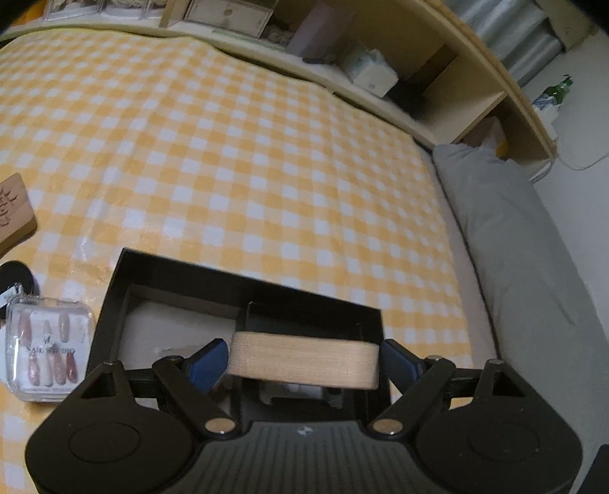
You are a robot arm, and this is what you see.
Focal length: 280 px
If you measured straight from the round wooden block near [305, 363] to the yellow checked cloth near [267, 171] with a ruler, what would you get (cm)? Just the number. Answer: 24.6
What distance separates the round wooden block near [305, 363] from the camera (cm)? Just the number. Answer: 13.6
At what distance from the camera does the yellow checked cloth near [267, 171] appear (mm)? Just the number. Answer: 313
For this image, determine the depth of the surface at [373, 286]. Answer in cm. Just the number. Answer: 31.5
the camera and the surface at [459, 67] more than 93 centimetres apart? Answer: nope
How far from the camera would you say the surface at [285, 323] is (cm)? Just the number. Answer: 21.4
